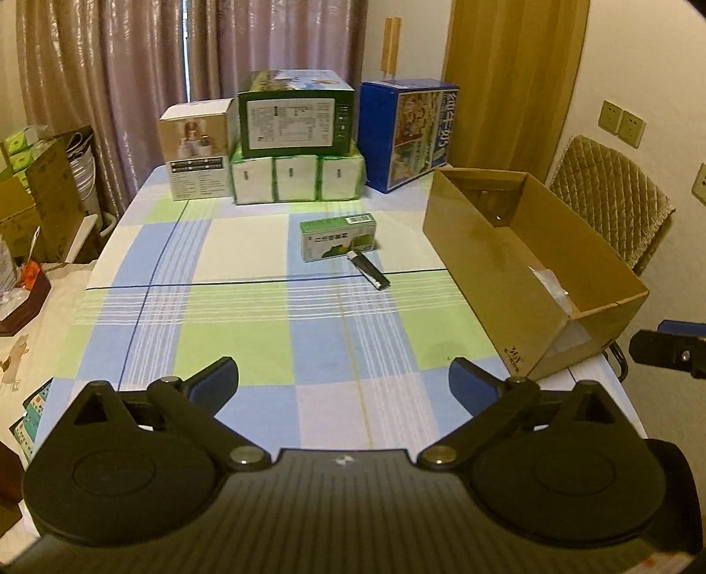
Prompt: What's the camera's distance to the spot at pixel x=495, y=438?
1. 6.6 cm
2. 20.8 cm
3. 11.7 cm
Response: 1

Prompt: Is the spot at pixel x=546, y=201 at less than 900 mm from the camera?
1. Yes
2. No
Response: 1

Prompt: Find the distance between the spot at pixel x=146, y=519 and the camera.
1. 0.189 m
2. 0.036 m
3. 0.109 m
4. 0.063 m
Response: 2

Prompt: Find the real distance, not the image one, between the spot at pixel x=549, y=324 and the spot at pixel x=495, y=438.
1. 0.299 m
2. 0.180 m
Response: 1

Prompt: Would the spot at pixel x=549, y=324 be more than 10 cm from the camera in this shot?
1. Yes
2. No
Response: 1

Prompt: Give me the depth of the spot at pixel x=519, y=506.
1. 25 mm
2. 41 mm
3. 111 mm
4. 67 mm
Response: 2

